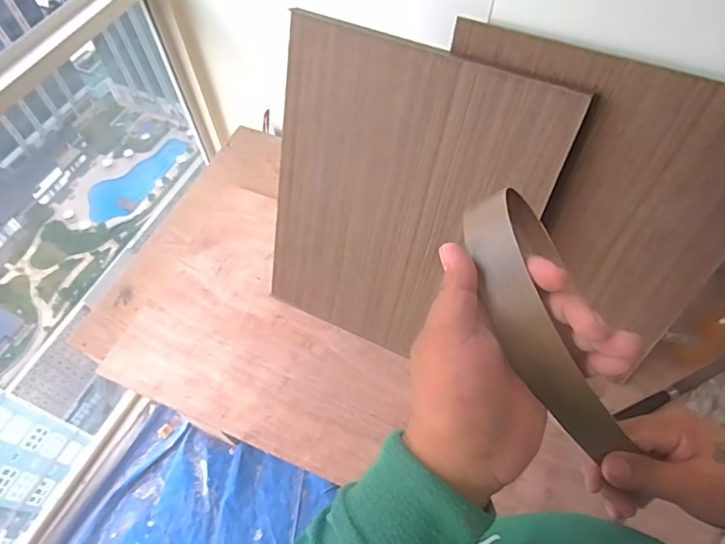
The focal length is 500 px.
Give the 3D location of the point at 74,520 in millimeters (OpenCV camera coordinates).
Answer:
(-740, 639, 1264)

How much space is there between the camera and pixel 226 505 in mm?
1281

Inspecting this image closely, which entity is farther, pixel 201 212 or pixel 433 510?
pixel 201 212

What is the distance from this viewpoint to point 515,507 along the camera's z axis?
2.349ft

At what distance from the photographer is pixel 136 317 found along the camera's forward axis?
905 millimetres

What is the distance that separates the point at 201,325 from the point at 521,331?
0.727 meters

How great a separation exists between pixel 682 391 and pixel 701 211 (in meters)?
0.350

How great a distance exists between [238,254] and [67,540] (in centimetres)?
91.9

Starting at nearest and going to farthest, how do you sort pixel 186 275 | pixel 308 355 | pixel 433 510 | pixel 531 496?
pixel 433 510 → pixel 531 496 → pixel 308 355 → pixel 186 275

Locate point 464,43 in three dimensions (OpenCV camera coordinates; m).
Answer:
(0.121, -0.270, 0.606)

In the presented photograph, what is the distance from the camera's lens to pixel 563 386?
0.920 feet

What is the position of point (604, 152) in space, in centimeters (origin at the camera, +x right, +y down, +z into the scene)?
(29.0, -14.2, 60.4)

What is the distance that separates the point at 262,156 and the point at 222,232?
0.684 ft

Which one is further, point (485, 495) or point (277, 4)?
point (277, 4)

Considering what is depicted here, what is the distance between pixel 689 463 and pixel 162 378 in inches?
29.83

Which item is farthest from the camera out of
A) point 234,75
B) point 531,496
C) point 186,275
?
point 234,75

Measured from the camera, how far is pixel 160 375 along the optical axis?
0.837 m

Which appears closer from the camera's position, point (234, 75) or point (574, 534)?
point (574, 534)

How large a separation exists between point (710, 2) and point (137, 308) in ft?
3.136

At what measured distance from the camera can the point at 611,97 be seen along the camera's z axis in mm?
564

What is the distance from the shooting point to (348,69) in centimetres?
66.0

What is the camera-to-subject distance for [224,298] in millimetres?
923

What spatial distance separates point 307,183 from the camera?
30.17 inches
